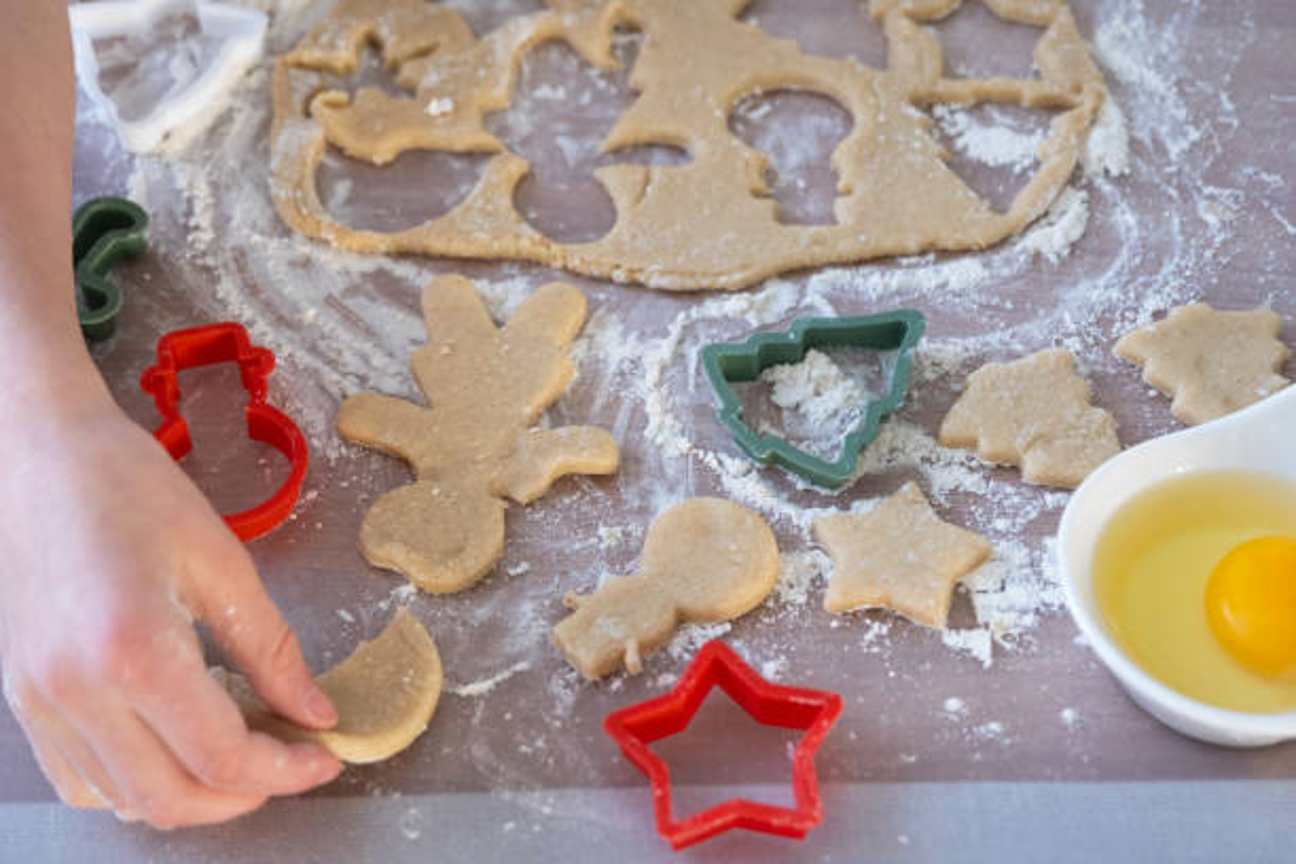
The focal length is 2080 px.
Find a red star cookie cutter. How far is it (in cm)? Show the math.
Location: (761, 710)
Opposite edges: (604, 723), (814, 761)
Span in pixels = sqrt((814 - 604)**2 + (761 - 723)**2) = 213 px
True span ~ 5.6 cm
Depth = focal length * true span / span in pixels = 2080 * 5.6 / 213 = 54.7 cm
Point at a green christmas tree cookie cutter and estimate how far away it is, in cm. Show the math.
Location: (793, 352)
Opposite edges: (721, 422), (926, 325)
Span in pixels = sqrt((926 - 721)**2 + (422 - 325)**2) = 227 px
True span ~ 6.8 cm
Depth = focal length * true span / span in pixels = 2080 * 6.8 / 227 = 62.3 cm
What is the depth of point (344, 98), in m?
0.710
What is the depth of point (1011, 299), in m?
0.644
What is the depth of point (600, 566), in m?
0.583
